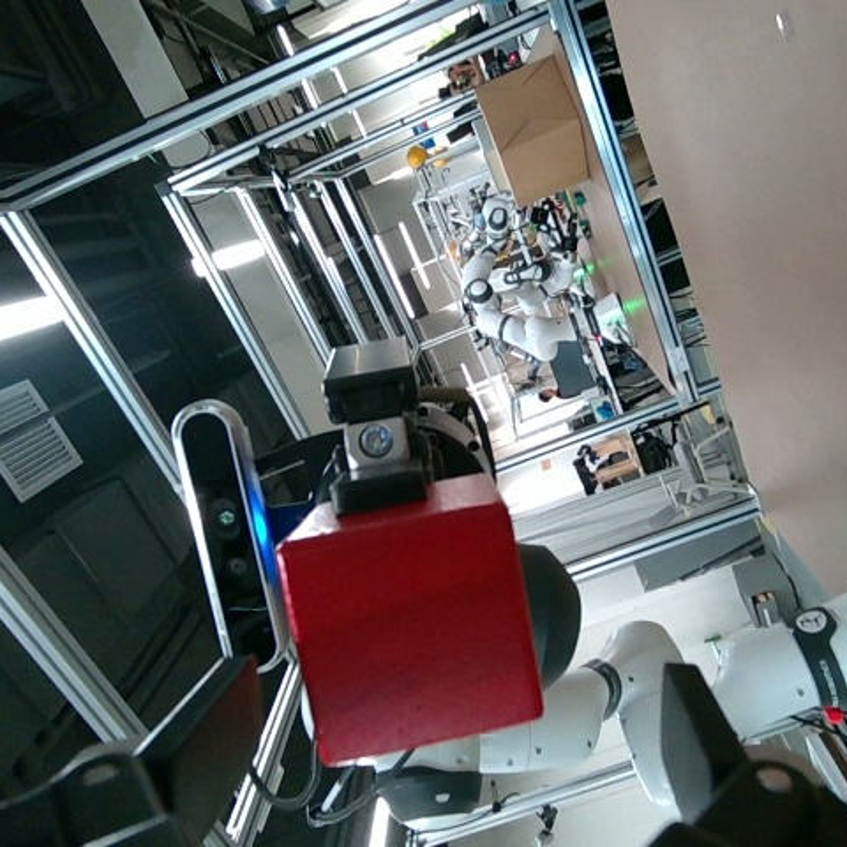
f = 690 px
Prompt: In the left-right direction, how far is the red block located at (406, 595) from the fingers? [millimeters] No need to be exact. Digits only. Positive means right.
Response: -13

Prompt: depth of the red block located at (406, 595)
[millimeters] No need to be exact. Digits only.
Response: 152

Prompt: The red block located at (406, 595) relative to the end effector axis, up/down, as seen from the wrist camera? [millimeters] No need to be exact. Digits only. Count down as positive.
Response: -23

